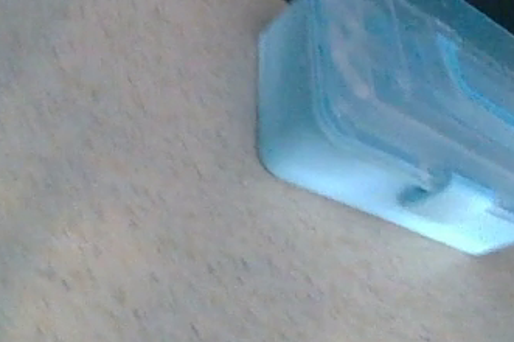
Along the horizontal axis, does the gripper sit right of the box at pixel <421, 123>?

No

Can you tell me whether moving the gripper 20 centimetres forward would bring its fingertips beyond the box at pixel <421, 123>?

No

